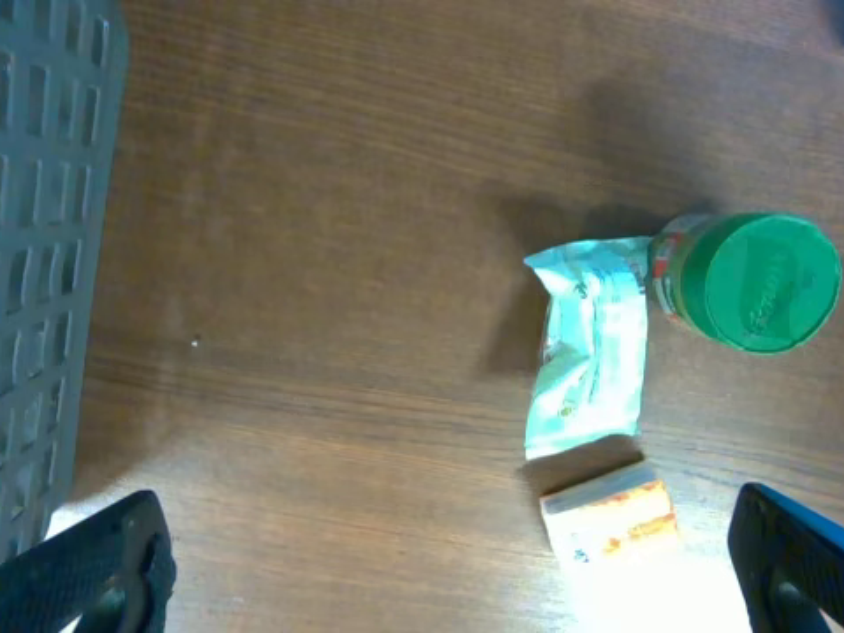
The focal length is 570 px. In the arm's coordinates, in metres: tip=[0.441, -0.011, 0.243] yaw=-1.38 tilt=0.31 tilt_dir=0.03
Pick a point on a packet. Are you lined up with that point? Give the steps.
Packet: at (589, 271)
Where the gripper would land: (432, 311)
Offset right in the picture ≈ 0.081 m
Offset up in the picture ≈ 0.028 m
Picture right, in the arm's axes = (cos(yaw), sin(yaw)) = (cos(-1.38), sin(-1.38)) = (0.190, -0.982)
Picture up, in the arm's axes = (-sin(yaw), cos(yaw)) = (0.982, 0.190)
Move = offset right × picture right + offset up × picture up = 0.081 × (0.190, -0.982) + 0.028 × (0.982, 0.190) = (0.043, -0.074) m
Target = tip + move = (0.441, -0.011) + (0.043, -0.074) = (0.484, -0.085) m
Distance to move = √(0.043² + (-0.074)²) = 0.086 m
Lined up (within 0.02 m)? 0.086 ≥ 0.02, so no
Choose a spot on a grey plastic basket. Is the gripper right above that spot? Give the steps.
Grey plastic basket: at (4, 64)
Where the gripper would land: (432, 311)
Offset right in the picture ≈ -0.162 m
Offset up in the picture ≈ 0.109 m
Picture right, in the arm's axes = (cos(yaw), sin(yaw)) = (cos(-1.38), sin(-1.38)) = (0.190, -0.982)
Picture up, in the arm's axes = (-sin(yaw), cos(yaw)) = (0.982, 0.190)
Move = offset right × picture right + offset up × picture up = -0.162 × (0.190, -0.982) + 0.109 × (0.982, 0.190) = (0.076, 0.180) m
Target = tip + move = (0.441, -0.011) + (0.076, 0.180) = (0.517, 0.169) m
Distance to move = √(0.076² + 0.180²) = 0.195 m
Lined up (within 0.02 m)? 0.195 ≥ 0.02, so no
